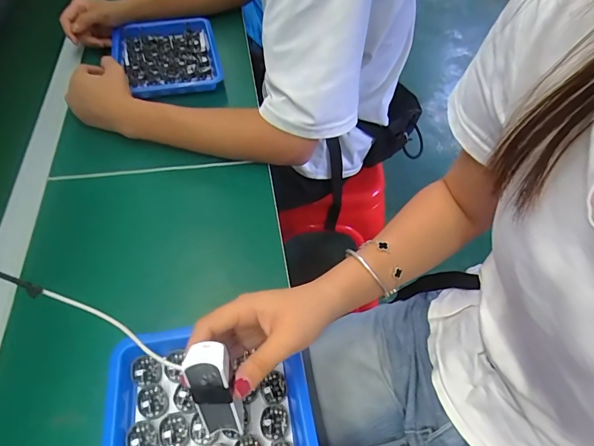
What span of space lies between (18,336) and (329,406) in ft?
1.10

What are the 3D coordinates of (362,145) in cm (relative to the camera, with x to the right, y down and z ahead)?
(12.2, -14.5, 76.0)

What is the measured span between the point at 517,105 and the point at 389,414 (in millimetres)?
389

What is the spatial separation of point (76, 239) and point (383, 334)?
40.8 centimetres

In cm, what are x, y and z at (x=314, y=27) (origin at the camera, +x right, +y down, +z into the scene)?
(2.0, -22.2, 46.7)

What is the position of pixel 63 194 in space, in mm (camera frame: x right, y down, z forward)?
(-307, -37, 526)

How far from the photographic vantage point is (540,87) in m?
0.23

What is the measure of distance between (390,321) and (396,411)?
109 mm

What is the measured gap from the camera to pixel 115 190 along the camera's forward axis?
1.771 ft

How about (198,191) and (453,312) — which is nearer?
(453,312)

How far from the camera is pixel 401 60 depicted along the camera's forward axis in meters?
0.69

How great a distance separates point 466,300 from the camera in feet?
1.49

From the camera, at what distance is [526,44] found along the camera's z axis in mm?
236

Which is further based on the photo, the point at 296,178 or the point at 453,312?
the point at 296,178

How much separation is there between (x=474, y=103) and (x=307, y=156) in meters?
0.27

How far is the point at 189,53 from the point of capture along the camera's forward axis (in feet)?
2.29

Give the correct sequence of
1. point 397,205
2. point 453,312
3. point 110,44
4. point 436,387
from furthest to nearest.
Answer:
point 397,205
point 110,44
point 453,312
point 436,387

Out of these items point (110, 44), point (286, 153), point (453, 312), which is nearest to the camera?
point (453, 312)

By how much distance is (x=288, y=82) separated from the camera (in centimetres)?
49.5

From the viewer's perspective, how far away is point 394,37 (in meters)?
0.63

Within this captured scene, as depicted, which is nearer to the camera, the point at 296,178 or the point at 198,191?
the point at 198,191

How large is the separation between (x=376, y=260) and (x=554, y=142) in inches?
7.09

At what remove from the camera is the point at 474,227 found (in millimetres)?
401
